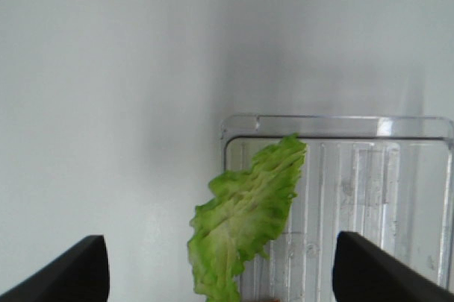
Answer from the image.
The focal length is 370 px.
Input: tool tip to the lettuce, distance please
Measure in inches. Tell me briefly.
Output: The lettuce lies roughly 4.4 inches from the fingertips.
